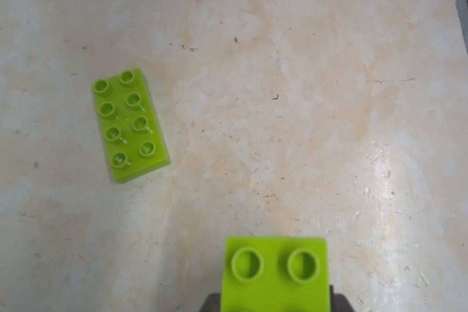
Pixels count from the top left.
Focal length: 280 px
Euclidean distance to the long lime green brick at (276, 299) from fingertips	0.018 m.
